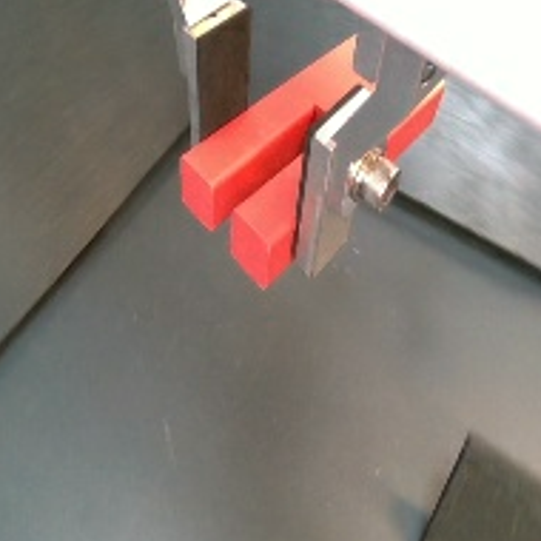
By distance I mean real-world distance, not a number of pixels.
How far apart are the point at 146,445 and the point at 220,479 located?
0.04 metres

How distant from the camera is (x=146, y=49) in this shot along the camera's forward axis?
284mm

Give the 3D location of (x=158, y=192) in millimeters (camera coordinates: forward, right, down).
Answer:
(284, -73, -38)

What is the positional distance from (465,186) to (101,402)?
0.23m

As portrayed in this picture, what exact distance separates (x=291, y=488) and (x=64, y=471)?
0.10m

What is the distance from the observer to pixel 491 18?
67mm

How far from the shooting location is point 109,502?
0.19 meters

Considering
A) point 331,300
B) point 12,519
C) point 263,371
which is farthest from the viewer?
point 331,300

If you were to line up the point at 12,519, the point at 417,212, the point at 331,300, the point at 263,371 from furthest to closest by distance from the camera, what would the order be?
the point at 417,212 > the point at 331,300 > the point at 263,371 > the point at 12,519

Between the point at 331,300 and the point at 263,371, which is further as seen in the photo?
the point at 331,300

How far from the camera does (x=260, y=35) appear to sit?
0.32 meters

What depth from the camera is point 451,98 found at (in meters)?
0.28

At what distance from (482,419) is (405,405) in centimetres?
3.9

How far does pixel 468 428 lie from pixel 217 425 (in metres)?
0.12

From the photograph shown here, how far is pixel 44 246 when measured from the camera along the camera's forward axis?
9.09 inches

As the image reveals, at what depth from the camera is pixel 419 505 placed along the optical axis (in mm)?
207

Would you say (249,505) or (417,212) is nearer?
(249,505)

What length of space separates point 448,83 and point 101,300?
0.23m

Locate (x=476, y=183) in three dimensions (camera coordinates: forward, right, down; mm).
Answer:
(280, 124, -39)

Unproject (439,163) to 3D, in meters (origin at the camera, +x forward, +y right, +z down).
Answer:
(0.285, 0.104, -0.049)

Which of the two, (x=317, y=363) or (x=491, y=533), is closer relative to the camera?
(x=491, y=533)

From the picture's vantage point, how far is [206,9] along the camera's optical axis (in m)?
0.14

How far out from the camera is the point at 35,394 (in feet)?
0.69
